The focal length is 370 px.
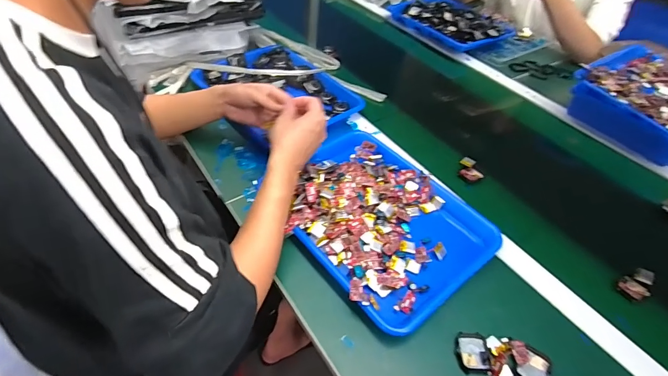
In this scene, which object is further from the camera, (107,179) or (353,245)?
(353,245)

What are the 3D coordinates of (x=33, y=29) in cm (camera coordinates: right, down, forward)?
(-24.6, -13.0, 30.2)

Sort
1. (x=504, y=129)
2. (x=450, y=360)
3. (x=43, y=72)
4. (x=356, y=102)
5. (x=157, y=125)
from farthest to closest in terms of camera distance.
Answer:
1. (x=504, y=129)
2. (x=356, y=102)
3. (x=157, y=125)
4. (x=450, y=360)
5. (x=43, y=72)

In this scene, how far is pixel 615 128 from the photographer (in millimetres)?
731

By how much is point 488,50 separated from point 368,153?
59.1 centimetres

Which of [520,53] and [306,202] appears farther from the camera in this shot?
[520,53]

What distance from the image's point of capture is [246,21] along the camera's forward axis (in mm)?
822

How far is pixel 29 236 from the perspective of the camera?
277 mm

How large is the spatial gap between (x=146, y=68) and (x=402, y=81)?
1.069 metres

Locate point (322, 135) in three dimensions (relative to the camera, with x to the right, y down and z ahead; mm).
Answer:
(-18, -78, 548)

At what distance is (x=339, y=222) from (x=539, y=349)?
0.297 metres

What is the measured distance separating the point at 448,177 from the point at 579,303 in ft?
0.922

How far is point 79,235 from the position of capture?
27.5 centimetres

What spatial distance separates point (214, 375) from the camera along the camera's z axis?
1.265 feet

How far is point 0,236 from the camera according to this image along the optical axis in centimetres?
28.3

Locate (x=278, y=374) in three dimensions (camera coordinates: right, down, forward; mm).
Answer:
(-150, 508, 1006)

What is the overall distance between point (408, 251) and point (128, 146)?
1.278ft

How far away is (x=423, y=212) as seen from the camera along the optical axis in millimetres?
596

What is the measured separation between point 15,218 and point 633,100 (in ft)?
3.093

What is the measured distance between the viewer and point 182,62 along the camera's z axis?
819 millimetres

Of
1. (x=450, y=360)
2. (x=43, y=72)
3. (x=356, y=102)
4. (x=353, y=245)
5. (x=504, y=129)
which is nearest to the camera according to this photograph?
(x=43, y=72)

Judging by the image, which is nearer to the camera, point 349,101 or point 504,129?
point 349,101

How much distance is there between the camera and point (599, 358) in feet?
1.480
